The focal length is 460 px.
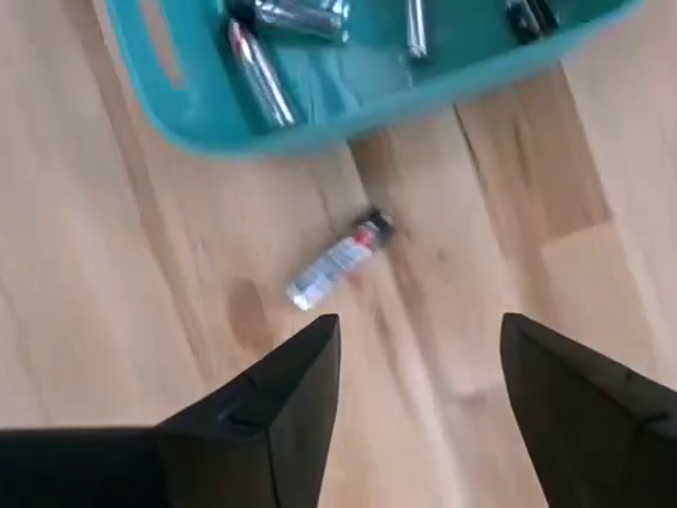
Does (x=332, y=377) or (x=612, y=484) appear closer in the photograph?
(x=612, y=484)

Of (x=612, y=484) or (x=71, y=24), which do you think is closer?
(x=612, y=484)

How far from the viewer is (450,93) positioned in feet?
0.569

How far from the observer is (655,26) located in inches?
6.22

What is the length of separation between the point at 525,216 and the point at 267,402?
140mm

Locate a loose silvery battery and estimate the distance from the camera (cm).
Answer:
[340, 261], 19.1 cm

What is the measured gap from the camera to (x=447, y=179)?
0.586ft

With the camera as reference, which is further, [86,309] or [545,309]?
[86,309]

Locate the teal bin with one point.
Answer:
(333, 120)

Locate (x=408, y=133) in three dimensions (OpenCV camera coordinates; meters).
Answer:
(0.028, -0.048, 0.181)

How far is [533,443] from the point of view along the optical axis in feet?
0.278

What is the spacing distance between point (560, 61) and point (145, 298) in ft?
0.654

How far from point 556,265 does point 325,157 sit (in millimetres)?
102

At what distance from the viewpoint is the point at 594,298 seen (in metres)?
0.168

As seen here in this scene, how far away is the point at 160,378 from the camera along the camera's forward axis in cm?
21.3

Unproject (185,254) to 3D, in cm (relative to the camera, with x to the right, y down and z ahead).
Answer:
(-6.6, 0.0, 20.7)

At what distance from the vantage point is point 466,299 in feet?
0.588

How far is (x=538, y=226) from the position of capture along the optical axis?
17.1cm

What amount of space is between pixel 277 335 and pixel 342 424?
0.047 metres
